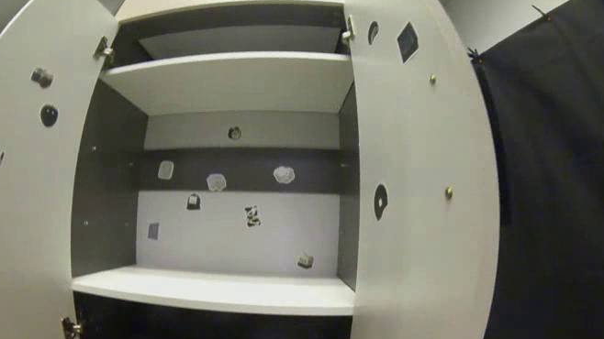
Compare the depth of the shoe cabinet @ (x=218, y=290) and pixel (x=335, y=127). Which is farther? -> pixel (x=335, y=127)
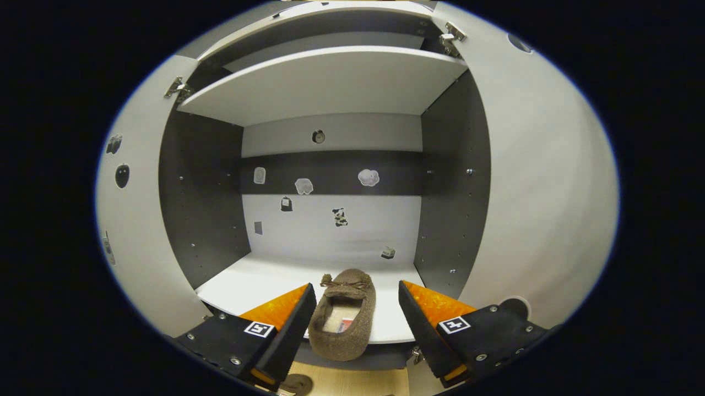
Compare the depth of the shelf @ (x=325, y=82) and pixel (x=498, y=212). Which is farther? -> shelf @ (x=325, y=82)
